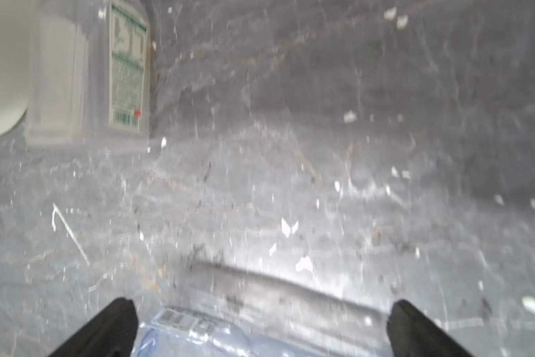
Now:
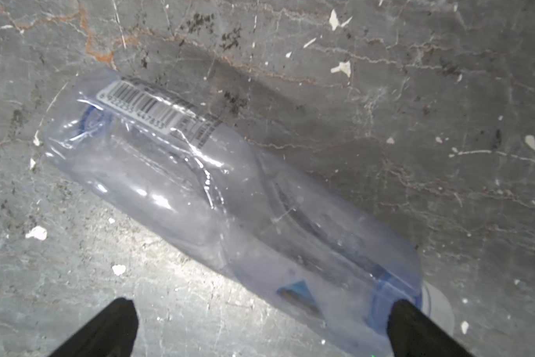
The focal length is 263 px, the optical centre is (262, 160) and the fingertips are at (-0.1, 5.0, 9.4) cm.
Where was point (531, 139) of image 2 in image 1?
[531, 301]
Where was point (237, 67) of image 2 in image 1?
[229, 277]
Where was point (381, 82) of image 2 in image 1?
[341, 269]
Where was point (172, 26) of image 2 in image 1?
[182, 257]
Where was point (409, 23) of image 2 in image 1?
[348, 214]
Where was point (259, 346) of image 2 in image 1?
out of view
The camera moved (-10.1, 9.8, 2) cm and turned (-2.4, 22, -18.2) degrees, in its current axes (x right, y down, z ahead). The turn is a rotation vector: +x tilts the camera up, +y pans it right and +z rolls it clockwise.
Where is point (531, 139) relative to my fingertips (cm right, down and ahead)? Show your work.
Same point in image 1: (531, 301)
Lens distortion: small
Without the rotation = (531, 301) rotated by (2.4, -22, 18.2) degrees = (337, 304)
Disparity in x = 337 - 531 = -194 px
Pixels from centre = 337 - 262 = 75 px
Depth = (focal length · move right - pixels from centre · move ahead) / disparity = (263 · (-10.1) - 75 · 2) / (-194) = (-2656.3 - 150) / (-194) = -2806.3 / (-194) = 14.5 cm
Right of the camera = (x - centre x) · depth / focal length = (531 - 262) · 14.5 / 263 = 14.8 cm
Down from the camera = (y - centre y) · depth / focal length = (139 - 160) · 14.5 / 263 = -1.2 cm
Offset = (right, down, depth) - fingertips = (14.8, -1.2, 14.5) - (-0.1, 5.0, 9.4) = (14.9, -6.2, 5.1) cm
Would closing now pinch that exact spot? no
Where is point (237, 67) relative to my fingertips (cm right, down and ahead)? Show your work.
Same point in image 1: (229, 277)
Lens distortion: small, but non-square pixels can throw off triangulation
Depth ≈ 14.6 cm
Right of the camera ≈ -1.4 cm
Down from the camera ≈ -4.8 cm
Offset = (right, down, depth) - fingertips = (-1.4, -4.8, 14.6) - (-0.1, 5.0, 9.4) = (-1.3, -9.8, 5.2) cm
Would closing now pinch that exact spot? no
